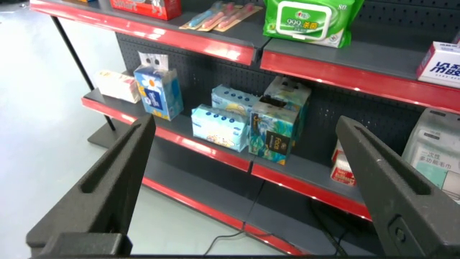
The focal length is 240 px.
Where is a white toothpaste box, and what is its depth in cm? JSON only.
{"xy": [438, 70], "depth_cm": 41.6}
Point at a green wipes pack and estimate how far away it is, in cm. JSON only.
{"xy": [307, 21], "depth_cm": 51.4}
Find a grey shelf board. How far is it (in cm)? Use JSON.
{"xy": [387, 50], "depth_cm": 52.6}
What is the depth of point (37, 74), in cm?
200.6
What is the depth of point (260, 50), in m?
0.541
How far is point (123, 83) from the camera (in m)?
0.965
